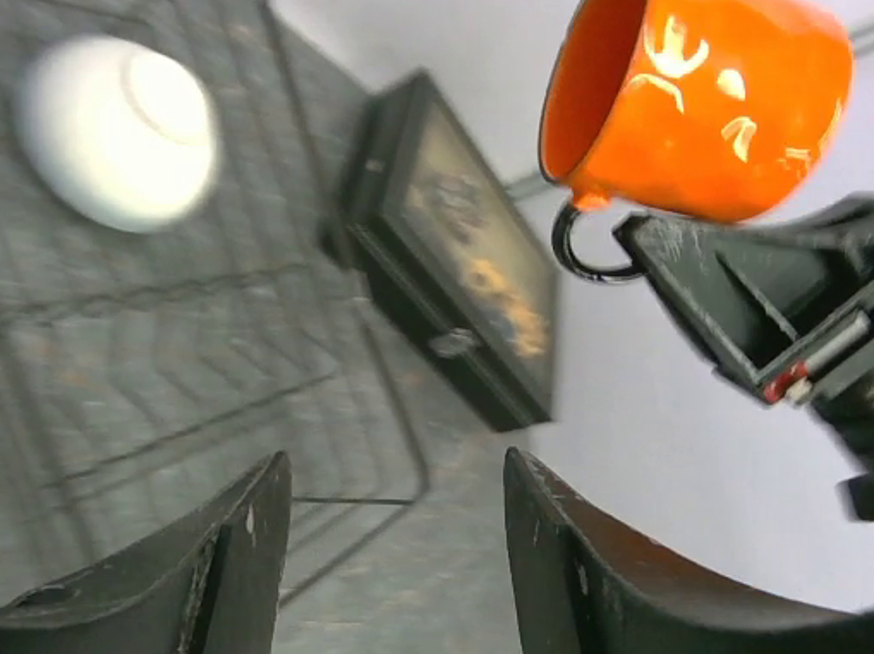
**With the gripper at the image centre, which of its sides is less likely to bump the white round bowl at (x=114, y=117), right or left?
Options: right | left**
right

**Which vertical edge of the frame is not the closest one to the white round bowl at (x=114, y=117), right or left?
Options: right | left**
right

